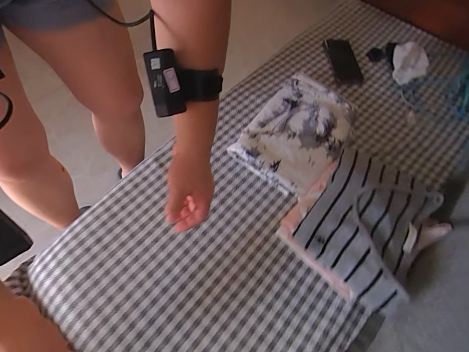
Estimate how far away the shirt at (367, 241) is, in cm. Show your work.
Edge pixels: (423, 184), (355, 299)
Actual size ≈ 22.8 cm
Apparent size = √((423 − 355)² + (299 − 184)²) = 134 px
Focal length ≈ 270 px
Distance = focal length × actual size / apparent size = 270 × 22.8 / 134 = 45.9 cm
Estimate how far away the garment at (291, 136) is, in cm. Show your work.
Edge pixels: (333, 92), (261, 178)
Actual size ≈ 25.2 cm
Apparent size = √((333 − 261)² + (178 − 92)²) = 112 px
Distance = focal length × actual size / apparent size = 270 × 25.2 / 112 = 60.8 cm
